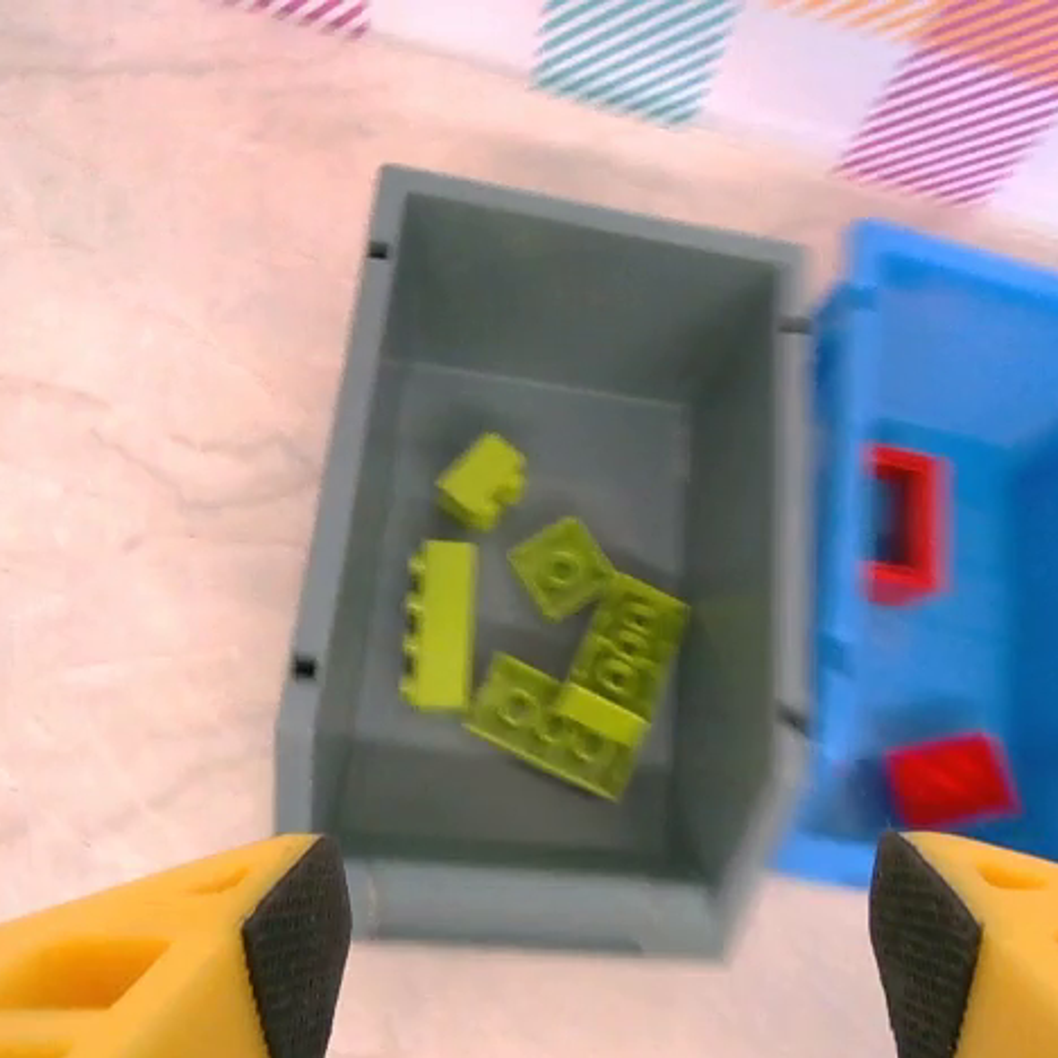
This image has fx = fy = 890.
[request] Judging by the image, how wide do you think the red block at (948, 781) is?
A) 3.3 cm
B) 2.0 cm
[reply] A)
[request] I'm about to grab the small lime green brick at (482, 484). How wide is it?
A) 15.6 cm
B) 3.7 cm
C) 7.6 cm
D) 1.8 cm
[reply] B)
